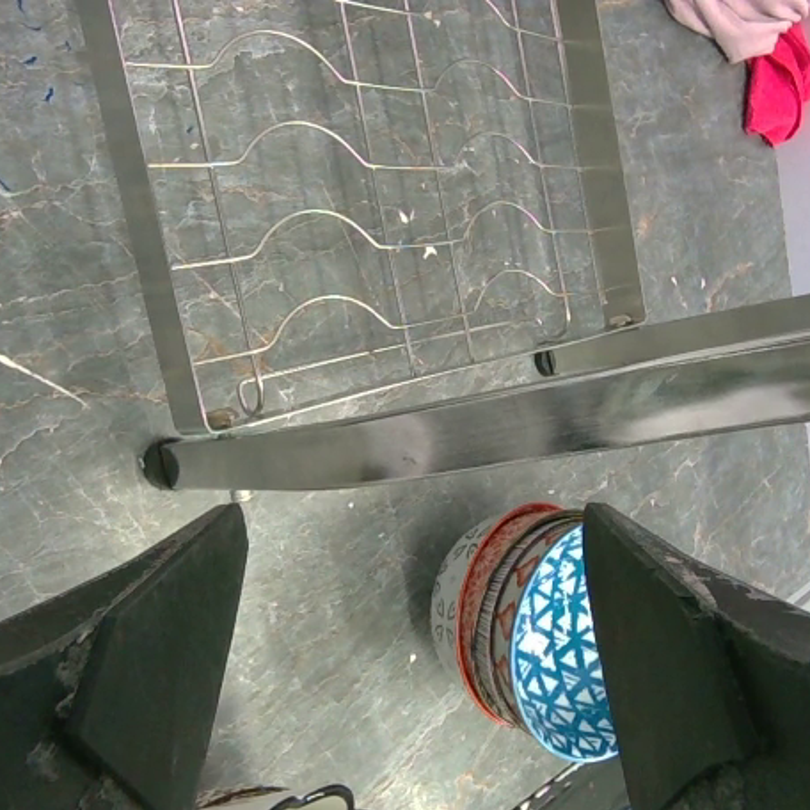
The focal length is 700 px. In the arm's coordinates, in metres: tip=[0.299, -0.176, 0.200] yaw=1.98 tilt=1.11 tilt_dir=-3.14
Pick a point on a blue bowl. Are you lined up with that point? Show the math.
Blue bowl: at (555, 658)
Where the gripper would land if it went straight down: (138, 502)
Offset right in the picture ≈ 0.151 m
Offset up in the picture ≈ -0.071 m
Picture right, in the arm's axes = (cos(yaw), sin(yaw)) = (cos(1.98), sin(1.98)) = (-0.398, 0.917)
Picture up, in the arm's axes = (-sin(yaw), cos(yaw)) = (-0.917, -0.398)
Move = offset right × picture right + offset up × picture up = 0.151 × (-0.398, 0.917) + (-0.071) × (-0.917, -0.398) = (0.005, 0.167) m
Target = tip + move = (0.299, -0.176) + (0.005, 0.167) = (0.304, -0.009) m
Distance to move = √(0.005² + 0.167²) = 0.167 m
Lined up (within 0.02 m)? 0.167 ≥ 0.02, so no
